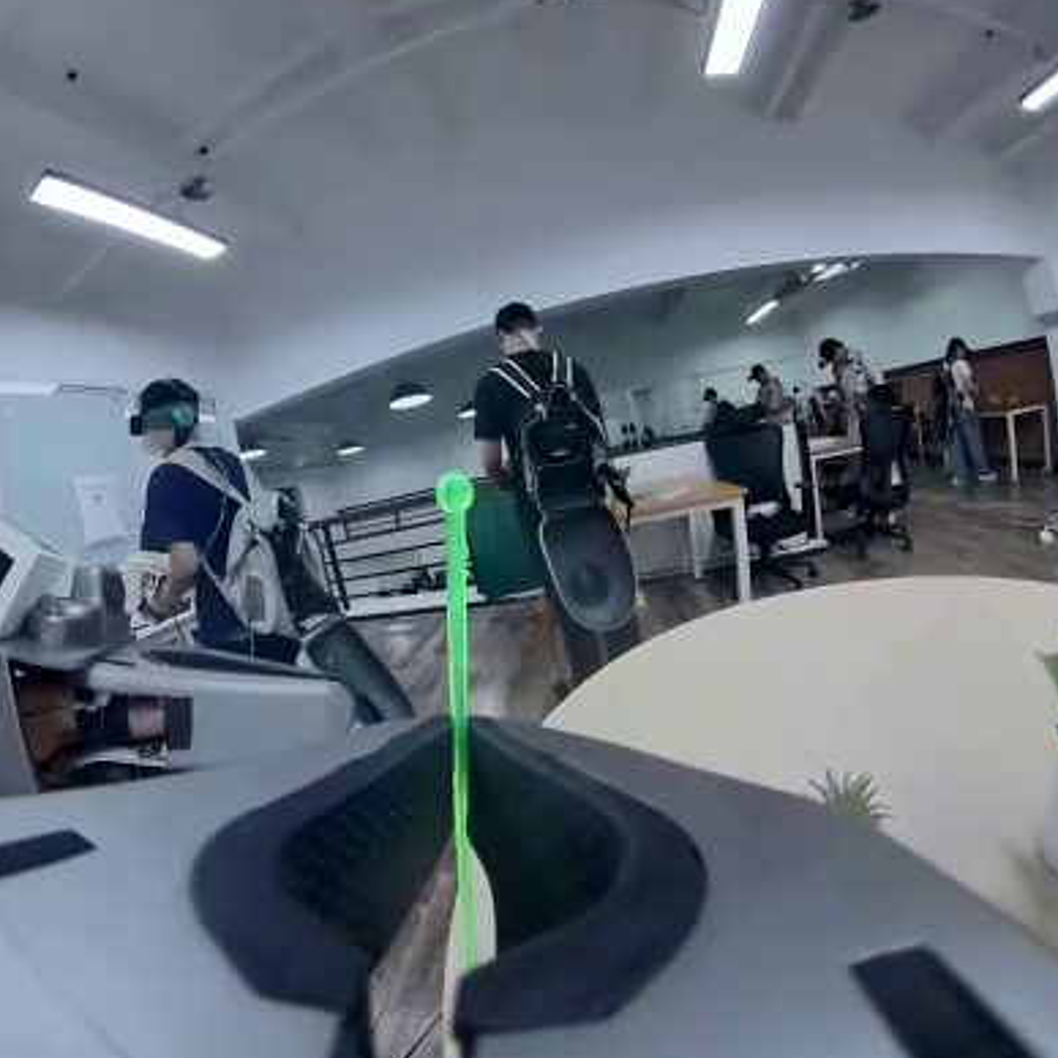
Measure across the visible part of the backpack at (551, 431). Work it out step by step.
Physical span ≈ 28.7 cm
Edges: (519, 439), (596, 420)
Span in pixels = √((596 − 519)² + (439 − 420)²) = 79 px
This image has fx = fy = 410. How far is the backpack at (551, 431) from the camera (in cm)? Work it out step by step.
Distance = focal length × physical span ÷ span in pixels = 410 × 28.7 ÷ 79 = 148.9 cm
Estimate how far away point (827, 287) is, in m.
3.473
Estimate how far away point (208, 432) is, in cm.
324.3
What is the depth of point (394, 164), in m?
2.582
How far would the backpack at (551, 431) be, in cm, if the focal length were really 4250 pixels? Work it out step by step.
Distance = focal length × physical span ÷ span in pixels = 4250 × 28.7 ÷ 79 = 1544.0 cm
